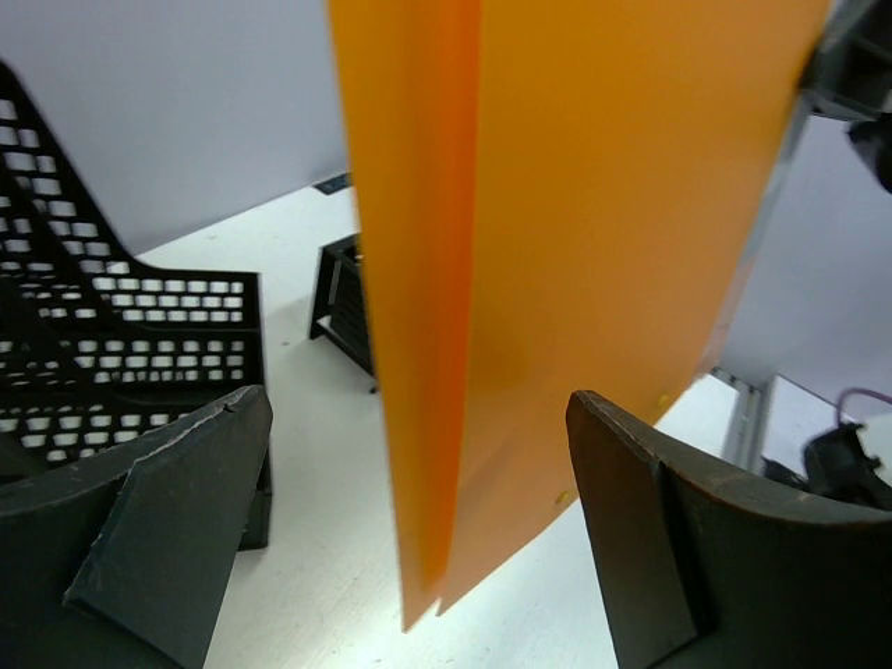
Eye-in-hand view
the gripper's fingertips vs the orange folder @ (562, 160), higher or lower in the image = lower
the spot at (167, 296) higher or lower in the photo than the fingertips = higher
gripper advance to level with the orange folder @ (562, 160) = 24 millimetres
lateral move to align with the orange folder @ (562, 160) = 33 millimetres to the right
